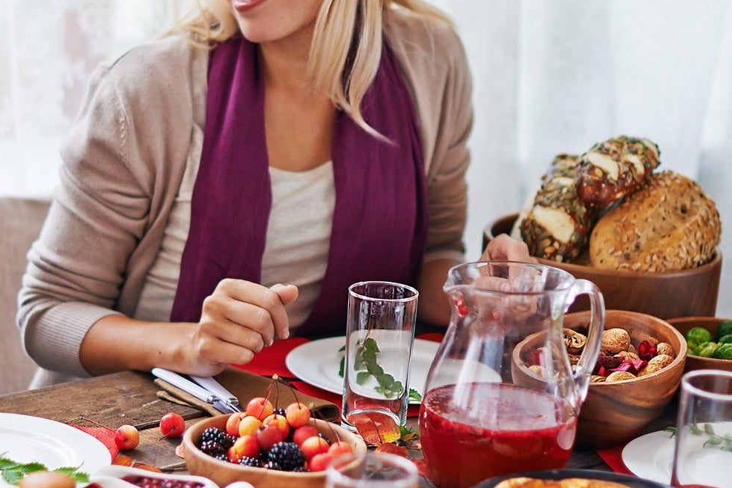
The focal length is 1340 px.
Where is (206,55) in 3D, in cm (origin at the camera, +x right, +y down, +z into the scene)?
(-27, -31, 221)

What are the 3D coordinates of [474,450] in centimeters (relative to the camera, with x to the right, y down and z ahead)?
(11, 22, 143)

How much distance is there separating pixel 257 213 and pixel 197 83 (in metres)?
0.24

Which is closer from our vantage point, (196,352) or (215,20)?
(196,352)

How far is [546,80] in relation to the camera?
126 inches

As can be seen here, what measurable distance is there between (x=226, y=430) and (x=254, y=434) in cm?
7

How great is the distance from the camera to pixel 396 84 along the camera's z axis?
7.65ft

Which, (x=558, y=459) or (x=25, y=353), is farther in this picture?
(x=25, y=353)

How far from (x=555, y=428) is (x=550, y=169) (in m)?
0.78

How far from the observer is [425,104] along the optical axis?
2.36 meters

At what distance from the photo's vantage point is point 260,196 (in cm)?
215

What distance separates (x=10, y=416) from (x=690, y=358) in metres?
0.85

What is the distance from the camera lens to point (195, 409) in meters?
1.69

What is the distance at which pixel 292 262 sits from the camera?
222cm

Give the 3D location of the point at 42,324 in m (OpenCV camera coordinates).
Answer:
(-0.50, 0.12, 2.05)

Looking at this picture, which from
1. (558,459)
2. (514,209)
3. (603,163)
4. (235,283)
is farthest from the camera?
(514,209)

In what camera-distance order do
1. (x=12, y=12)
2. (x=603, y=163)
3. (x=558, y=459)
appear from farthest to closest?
(x=12, y=12) > (x=603, y=163) > (x=558, y=459)

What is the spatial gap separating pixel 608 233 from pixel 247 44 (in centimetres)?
67

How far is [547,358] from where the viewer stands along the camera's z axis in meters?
1.44

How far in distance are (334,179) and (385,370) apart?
2.27ft

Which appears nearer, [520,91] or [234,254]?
[234,254]

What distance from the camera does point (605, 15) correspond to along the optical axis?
3186 millimetres

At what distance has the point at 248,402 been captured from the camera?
171 centimetres
